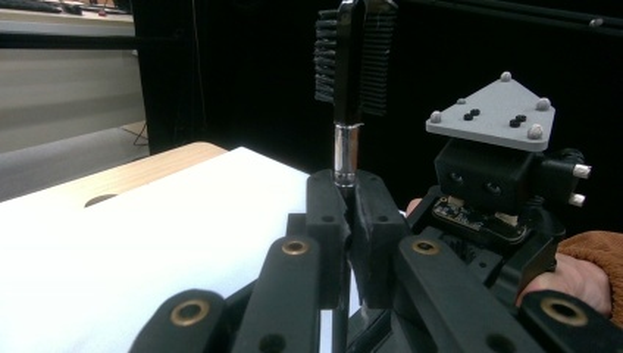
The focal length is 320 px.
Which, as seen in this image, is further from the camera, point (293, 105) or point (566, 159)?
point (293, 105)

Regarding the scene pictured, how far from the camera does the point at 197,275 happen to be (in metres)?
0.315

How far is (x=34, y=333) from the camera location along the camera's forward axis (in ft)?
0.787

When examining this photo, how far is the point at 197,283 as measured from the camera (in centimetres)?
30.8

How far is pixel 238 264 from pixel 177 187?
6.81 inches

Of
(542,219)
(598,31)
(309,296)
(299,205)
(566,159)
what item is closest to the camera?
(309,296)

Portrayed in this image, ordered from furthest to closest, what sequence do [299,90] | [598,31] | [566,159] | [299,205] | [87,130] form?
[87,130], [299,90], [598,31], [299,205], [566,159]

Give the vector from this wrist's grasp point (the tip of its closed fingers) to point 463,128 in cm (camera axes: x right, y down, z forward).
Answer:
(6.1, -3.0, 3.5)

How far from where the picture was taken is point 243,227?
394mm

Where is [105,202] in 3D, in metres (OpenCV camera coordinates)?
(-0.254, 0.032, 0.389)

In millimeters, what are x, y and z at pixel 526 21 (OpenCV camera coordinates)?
(545, -394, 802)

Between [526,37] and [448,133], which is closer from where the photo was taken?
[448,133]

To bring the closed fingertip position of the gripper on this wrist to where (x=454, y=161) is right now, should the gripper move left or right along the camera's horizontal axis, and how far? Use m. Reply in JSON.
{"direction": "right", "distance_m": 0.061}

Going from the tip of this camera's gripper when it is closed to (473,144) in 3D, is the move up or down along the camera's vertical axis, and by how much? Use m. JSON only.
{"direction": "up", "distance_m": 0.023}

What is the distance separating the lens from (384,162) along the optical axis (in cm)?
110.5

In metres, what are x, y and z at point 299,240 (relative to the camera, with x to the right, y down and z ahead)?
(-0.003, 0.014, 0.072)

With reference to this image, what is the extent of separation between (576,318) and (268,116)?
1.269m

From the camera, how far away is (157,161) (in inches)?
21.20

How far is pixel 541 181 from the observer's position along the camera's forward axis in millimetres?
144

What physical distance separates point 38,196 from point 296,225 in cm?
47.5

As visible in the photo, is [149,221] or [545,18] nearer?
[149,221]

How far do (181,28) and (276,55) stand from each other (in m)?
0.401

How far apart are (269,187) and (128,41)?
920 mm

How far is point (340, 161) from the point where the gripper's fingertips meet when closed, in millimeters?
22

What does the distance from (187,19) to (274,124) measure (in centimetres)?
51.7

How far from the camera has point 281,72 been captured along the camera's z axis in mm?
1185

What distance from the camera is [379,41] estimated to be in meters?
0.084
